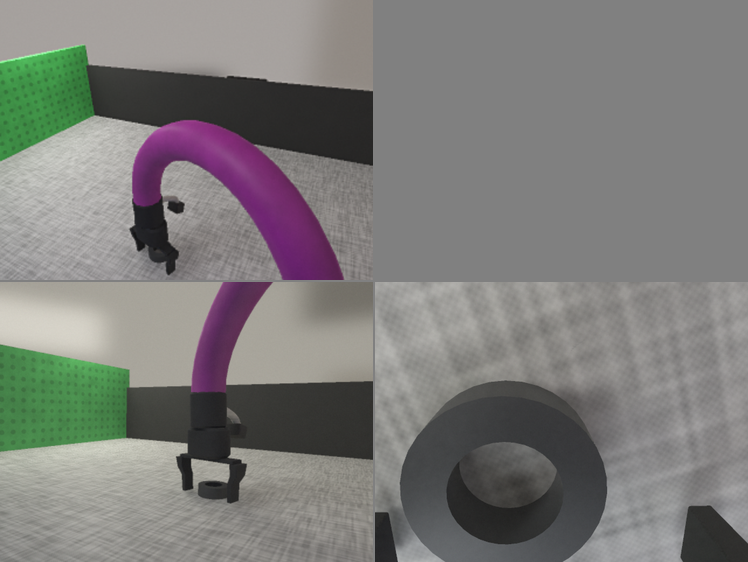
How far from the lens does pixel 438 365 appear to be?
0.098 metres

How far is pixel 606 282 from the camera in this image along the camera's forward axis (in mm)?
96

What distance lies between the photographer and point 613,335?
100 millimetres

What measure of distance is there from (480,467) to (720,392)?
80 millimetres

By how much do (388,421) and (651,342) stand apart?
83 millimetres

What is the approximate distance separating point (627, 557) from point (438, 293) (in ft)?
0.359

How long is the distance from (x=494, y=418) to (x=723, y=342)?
2.83 inches

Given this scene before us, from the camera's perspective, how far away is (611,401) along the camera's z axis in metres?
0.107

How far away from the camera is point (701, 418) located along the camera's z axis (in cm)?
11.2

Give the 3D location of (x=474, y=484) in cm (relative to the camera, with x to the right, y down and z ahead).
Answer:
(-2.9, 2.1, 11.1)

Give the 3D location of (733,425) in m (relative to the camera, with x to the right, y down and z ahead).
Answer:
(0.056, 0.001, 0.114)

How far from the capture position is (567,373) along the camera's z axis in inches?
4.03

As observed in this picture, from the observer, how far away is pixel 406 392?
99 mm

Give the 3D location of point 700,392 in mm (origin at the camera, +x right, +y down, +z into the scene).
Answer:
(44, -9, 109)

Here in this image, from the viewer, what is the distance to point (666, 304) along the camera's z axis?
0.099 m

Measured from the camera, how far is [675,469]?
117 mm
